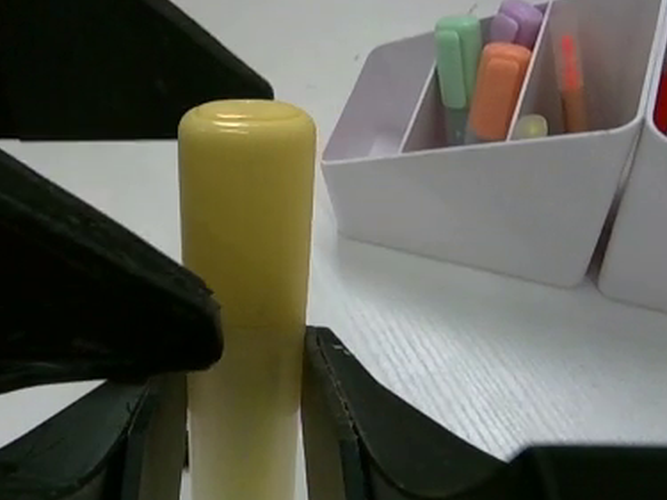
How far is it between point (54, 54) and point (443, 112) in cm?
26.2

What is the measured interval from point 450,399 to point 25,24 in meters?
0.29

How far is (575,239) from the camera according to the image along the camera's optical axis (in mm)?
354

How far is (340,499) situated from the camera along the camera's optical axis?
75 mm

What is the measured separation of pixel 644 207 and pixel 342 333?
166 mm

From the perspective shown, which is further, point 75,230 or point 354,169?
point 354,169

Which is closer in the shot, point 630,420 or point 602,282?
point 630,420

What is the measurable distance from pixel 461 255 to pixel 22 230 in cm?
33.8

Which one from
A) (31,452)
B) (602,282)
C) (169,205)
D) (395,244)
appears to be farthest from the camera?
(169,205)

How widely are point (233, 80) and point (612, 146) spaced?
19.0 centimetres

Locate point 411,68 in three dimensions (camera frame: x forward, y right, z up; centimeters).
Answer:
(41.7, 4.5, 10.6)

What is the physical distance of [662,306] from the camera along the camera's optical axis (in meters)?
0.38

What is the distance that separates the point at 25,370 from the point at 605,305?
347 mm

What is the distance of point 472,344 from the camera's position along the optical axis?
0.39m

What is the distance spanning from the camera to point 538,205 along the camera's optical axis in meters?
0.34

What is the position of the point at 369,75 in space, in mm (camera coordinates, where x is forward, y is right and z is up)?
(417, 20, 102)

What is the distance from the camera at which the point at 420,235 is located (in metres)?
0.40

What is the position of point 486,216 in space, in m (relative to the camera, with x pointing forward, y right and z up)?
(0.362, 0.075, 0.017)

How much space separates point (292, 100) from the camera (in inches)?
19.78

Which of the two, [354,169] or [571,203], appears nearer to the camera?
[571,203]

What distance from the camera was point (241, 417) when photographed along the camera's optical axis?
0.14m

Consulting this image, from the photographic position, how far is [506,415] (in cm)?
36.4

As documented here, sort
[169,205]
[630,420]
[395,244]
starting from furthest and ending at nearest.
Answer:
[169,205] → [395,244] → [630,420]
